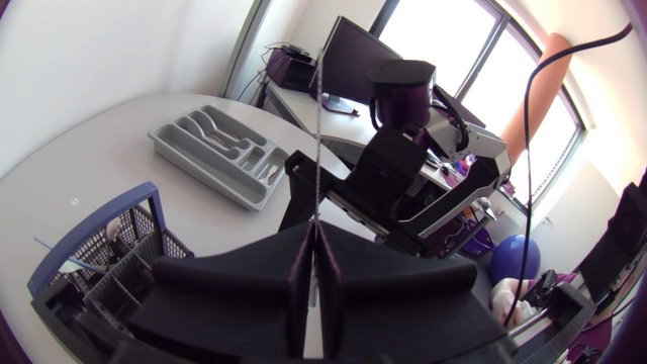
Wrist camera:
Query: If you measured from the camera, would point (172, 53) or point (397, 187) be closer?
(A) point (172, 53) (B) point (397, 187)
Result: B
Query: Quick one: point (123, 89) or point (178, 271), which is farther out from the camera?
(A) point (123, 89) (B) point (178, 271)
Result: A
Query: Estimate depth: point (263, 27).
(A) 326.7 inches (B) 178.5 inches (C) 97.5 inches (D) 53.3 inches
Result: D
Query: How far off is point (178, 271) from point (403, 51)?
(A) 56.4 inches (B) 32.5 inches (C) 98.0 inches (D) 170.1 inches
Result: C
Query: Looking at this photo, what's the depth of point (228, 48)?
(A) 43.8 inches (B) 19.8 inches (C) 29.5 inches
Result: A
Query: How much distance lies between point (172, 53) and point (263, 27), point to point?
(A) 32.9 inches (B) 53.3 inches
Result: A
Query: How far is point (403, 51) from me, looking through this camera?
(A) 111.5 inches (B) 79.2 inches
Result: B
